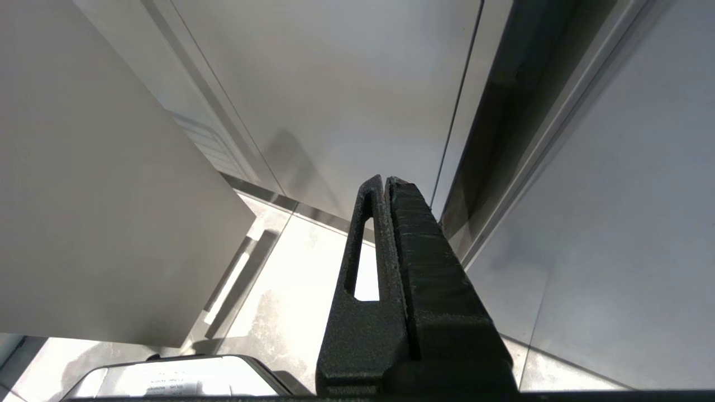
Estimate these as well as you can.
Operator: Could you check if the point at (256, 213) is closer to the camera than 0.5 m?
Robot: no
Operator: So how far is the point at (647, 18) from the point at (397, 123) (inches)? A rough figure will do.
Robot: ~10 in
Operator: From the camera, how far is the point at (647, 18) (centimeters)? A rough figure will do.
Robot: ~13 cm
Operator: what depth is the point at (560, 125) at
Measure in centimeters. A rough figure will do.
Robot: ~20 cm
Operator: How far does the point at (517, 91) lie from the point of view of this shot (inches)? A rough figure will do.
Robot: ~11 in
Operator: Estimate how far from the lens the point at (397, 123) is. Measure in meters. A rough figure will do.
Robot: ~0.38 m
